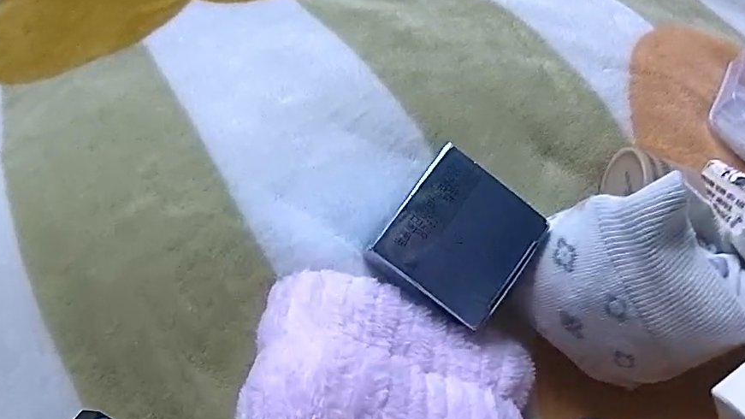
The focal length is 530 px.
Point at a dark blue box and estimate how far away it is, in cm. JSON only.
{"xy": [459, 251], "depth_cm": 13.9}
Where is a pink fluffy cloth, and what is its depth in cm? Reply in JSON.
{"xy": [385, 413], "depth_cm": 11.9}
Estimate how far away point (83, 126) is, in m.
0.187
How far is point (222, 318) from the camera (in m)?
0.155
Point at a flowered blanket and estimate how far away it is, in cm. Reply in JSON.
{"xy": [213, 112], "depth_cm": 18.6}
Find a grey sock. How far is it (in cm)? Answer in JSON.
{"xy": [634, 284], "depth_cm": 12.5}
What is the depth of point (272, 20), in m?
0.202
